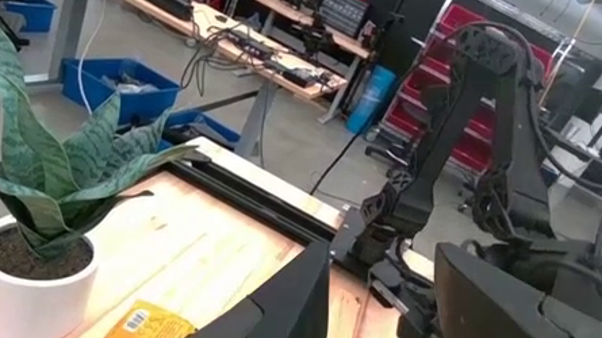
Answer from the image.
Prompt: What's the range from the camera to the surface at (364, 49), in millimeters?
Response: around 4114 millimeters

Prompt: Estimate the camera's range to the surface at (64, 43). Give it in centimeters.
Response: around 269.2 centimeters

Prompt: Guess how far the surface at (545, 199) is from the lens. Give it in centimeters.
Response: around 45.3 centimeters

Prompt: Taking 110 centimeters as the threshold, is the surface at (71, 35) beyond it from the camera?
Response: yes

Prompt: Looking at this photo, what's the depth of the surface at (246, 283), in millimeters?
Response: around 583 millimeters

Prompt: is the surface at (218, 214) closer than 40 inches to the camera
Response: yes

